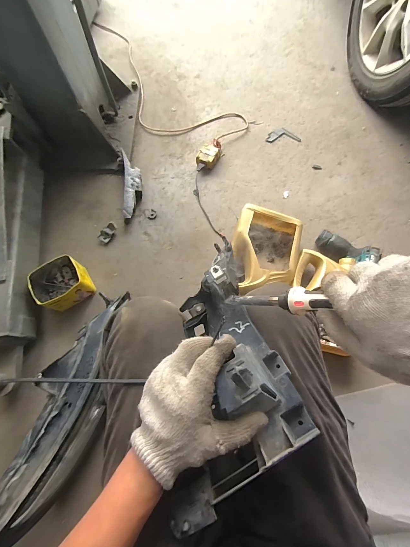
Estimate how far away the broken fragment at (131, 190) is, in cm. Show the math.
Endpoints: (124, 151), (126, 224)
True span ≈ 26.3 cm
Span in pixels = √((126 - 124)² + (224 - 151)²) = 73 px
Focal length ≈ 250 px
Depth = focal length · true span / span in pixels = 250 · 26.3 / 73 = 90.1 cm
